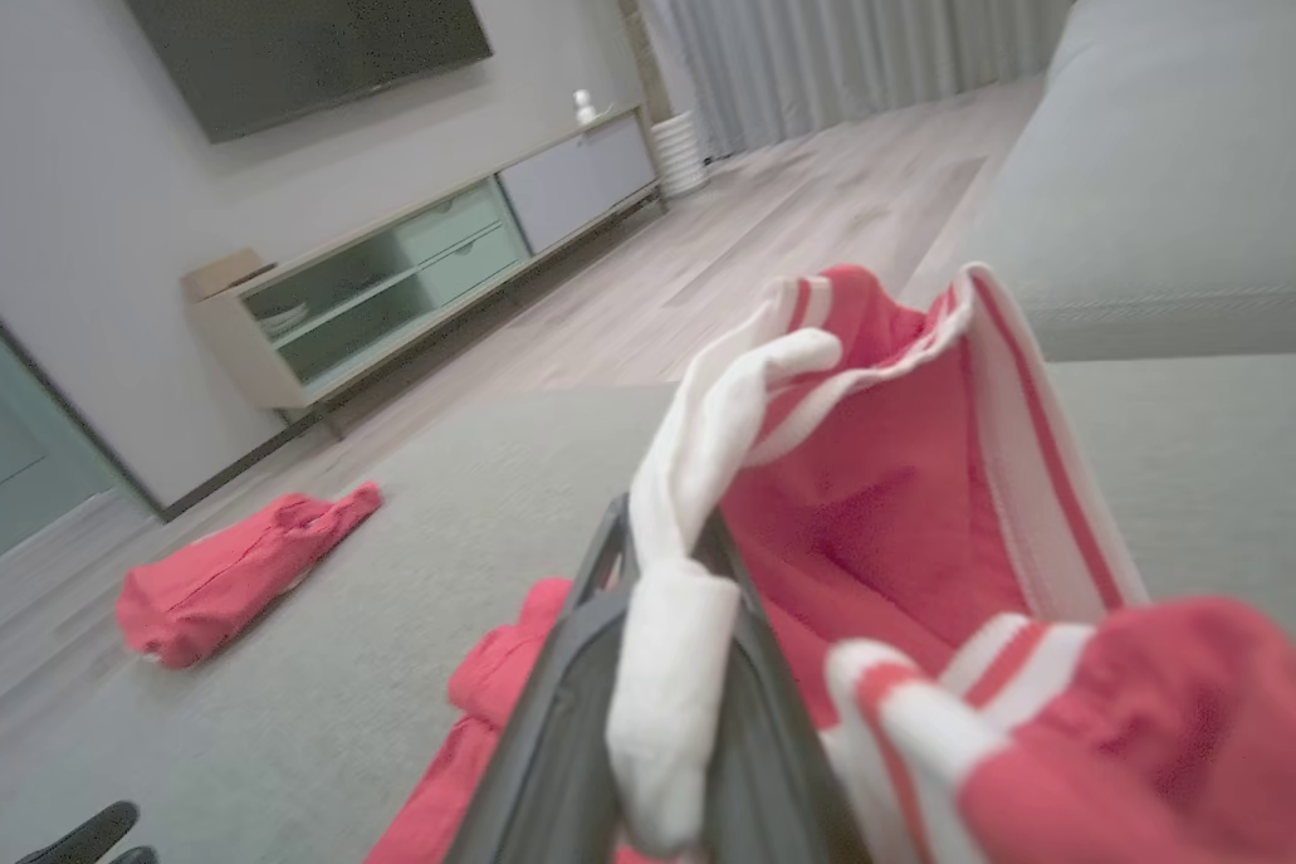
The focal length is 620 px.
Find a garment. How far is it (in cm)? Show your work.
Pixel: (192, 598)
Opposite edges: (124, 635), (362, 520)
Span in pixels = sqrt((362 - 124)**2 + (635 - 520)**2) = 264 px
True span ~ 17.1 cm
Distance = focal length * true span / span in pixels = 620 * 17.1 / 264 = 40.2 cm
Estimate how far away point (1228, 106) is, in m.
0.53
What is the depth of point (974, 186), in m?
1.71
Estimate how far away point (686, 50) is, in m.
3.43
